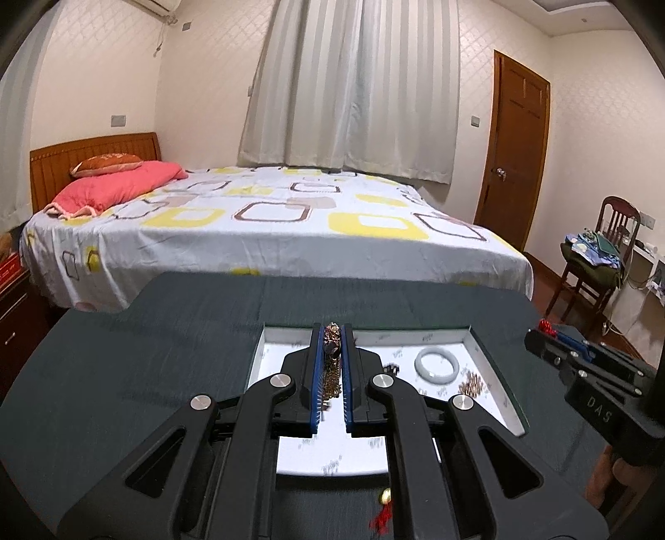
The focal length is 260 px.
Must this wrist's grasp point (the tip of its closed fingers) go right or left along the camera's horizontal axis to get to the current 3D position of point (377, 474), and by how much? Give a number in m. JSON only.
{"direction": "right", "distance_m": 0.041}

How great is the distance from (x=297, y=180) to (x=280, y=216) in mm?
698

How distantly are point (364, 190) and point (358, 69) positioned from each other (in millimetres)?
1095

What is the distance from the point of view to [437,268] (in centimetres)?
60.3

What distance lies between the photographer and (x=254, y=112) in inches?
62.07

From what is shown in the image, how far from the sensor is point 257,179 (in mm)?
1297

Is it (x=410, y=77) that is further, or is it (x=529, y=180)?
(x=529, y=180)

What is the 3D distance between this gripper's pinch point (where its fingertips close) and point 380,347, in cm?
25.8

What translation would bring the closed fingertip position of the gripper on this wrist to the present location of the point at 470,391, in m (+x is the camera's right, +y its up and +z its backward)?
(0.190, -0.135, -0.157)

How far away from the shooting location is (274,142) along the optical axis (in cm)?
169.3

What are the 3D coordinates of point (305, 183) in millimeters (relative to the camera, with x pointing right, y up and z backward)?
(-138, 435, -1260)

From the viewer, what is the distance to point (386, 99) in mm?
1536

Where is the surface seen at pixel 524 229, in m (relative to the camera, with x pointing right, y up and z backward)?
(2.003, 0.406, -2.113)

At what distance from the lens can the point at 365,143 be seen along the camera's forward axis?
5.566 ft

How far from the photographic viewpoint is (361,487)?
181 millimetres

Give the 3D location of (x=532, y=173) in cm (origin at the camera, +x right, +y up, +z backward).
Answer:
(197.1, 93.5, -183.5)

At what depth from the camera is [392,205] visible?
0.95m

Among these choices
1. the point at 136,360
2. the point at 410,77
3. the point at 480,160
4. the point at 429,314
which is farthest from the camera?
the point at 480,160

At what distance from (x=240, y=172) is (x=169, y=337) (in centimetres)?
151.1

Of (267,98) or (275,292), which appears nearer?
(275,292)

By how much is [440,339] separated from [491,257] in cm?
38.1

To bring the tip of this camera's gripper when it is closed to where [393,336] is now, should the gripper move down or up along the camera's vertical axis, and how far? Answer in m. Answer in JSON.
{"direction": "down", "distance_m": 0.066}

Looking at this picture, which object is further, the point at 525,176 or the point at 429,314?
the point at 525,176

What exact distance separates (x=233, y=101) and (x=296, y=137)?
61.8 cm

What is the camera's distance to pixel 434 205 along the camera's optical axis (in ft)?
6.57

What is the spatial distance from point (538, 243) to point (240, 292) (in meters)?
2.87

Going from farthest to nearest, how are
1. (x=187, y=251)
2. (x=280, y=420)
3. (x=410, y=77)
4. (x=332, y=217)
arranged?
1. (x=410, y=77)
2. (x=332, y=217)
3. (x=187, y=251)
4. (x=280, y=420)
